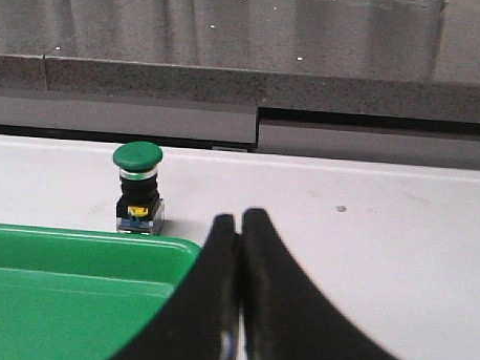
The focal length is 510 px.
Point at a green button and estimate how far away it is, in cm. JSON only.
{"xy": [139, 155], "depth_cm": 39.4}
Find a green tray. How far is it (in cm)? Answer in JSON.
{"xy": [2, 297], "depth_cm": 36.0}
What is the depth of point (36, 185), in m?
0.49
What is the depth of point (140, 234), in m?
0.40
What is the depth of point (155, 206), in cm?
41.4
